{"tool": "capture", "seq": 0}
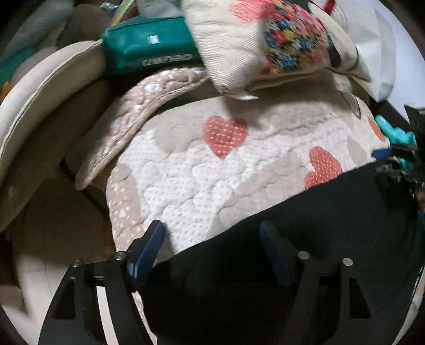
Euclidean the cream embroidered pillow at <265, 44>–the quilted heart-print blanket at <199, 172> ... 131 millimeters
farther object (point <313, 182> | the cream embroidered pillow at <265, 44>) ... point <313, 182>
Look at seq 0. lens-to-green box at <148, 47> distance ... 135 millimeters
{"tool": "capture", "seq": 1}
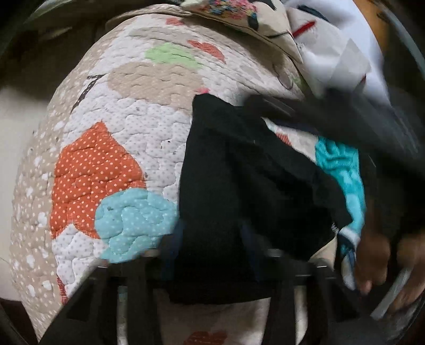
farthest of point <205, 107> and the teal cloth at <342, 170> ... the teal cloth at <342, 170>
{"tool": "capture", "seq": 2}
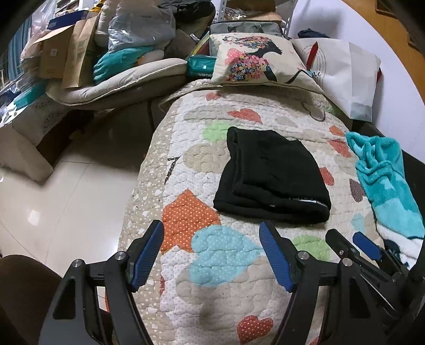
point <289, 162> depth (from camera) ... 245 millimeters
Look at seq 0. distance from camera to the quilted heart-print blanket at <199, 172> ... 134 millimeters
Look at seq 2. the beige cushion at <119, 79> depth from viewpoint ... 409 millimeters
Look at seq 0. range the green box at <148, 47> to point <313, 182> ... 238 millimeters
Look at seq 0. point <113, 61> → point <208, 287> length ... 241 millimeters
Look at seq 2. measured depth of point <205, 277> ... 171 millimeters
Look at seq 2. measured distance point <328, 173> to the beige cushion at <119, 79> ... 680 millimeters
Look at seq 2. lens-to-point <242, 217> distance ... 229 millimeters
